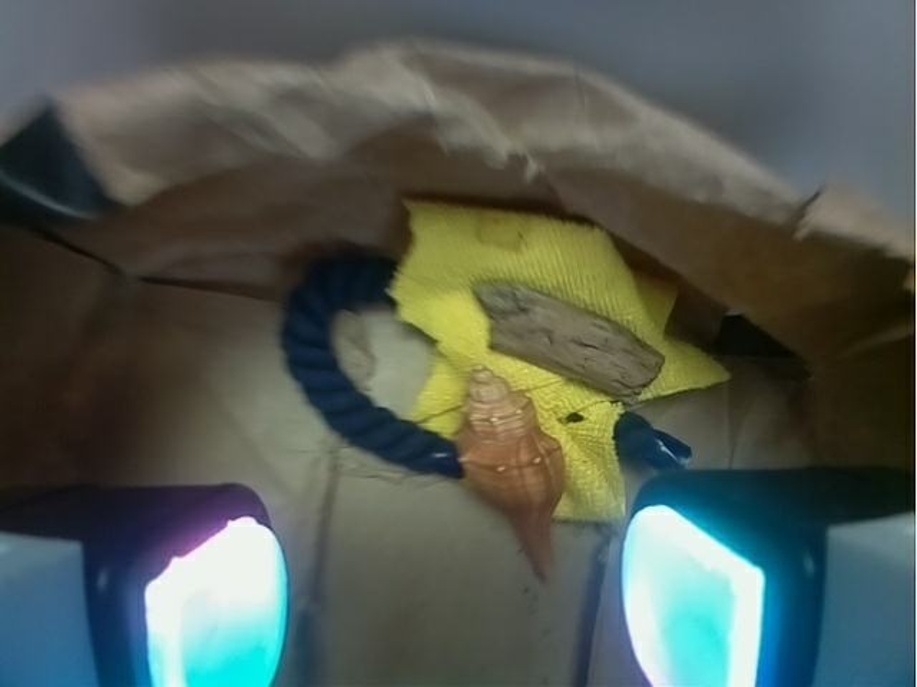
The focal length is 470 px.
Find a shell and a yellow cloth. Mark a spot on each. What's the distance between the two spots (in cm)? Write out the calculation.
Shell: at (512, 455), depth ~ 14.6 cm
Yellow cloth: at (538, 279), depth ~ 15.4 cm
Gap across the image ~ 5.6 cm
Depth gap = 15.4 - 14.6 = 0.8 cm
Straight-line distance = sqrt(gap across the image**2 + depth gap**2) = sqrt(5.6**2 + 0.8**2) = 5.7 cm
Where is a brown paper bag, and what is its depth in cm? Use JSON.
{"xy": [217, 159], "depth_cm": 9.2}
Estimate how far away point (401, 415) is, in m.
0.177
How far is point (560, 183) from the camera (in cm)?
12.9
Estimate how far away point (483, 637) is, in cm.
16.5
